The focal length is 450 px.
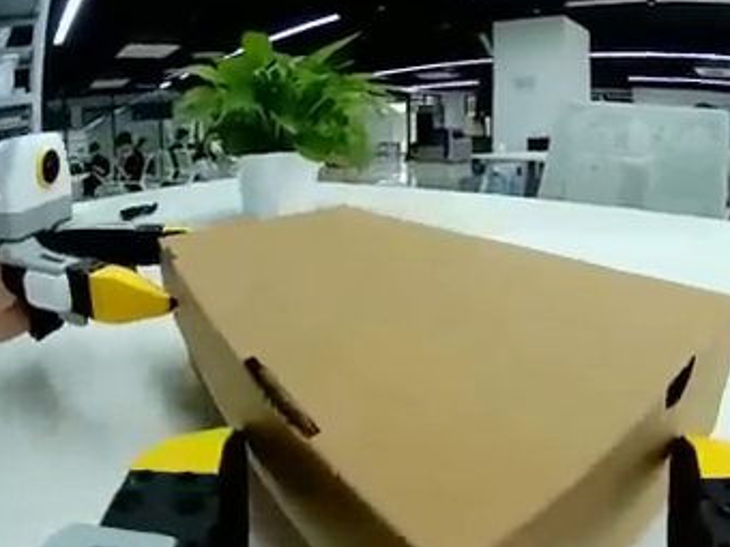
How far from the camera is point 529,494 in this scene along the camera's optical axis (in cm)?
6.8

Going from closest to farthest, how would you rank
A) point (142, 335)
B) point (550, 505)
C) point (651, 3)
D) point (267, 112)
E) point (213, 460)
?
point (550, 505) → point (213, 460) → point (142, 335) → point (267, 112) → point (651, 3)

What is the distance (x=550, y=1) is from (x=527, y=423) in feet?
17.403

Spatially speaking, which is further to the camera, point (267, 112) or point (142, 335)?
point (267, 112)

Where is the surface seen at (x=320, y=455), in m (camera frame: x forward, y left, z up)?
(0.086, 0.010, -0.037)

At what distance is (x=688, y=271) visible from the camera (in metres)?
0.436

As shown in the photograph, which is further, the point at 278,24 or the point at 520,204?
the point at 278,24

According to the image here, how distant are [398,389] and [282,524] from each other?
111mm

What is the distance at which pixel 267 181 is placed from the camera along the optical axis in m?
0.741

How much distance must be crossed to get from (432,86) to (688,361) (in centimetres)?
535.0

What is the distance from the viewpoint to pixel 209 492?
8.4 centimetres

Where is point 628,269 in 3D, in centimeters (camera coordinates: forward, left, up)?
(46.3, -30.4, 0.1)

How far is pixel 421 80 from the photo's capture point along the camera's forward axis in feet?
16.239

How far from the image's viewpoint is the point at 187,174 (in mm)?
5127

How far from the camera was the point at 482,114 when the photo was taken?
4704 mm

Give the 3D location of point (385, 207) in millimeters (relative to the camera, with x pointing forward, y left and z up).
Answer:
(962, -43, 142)

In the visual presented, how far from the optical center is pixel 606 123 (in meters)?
0.921

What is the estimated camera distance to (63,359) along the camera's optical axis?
1.022 feet

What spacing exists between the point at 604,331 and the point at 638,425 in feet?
0.146

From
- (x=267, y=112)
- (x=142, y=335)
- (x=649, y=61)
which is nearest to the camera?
(x=142, y=335)

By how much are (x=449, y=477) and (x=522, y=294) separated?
92mm

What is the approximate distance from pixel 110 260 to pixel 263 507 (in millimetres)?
208

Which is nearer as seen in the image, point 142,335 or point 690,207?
point 142,335
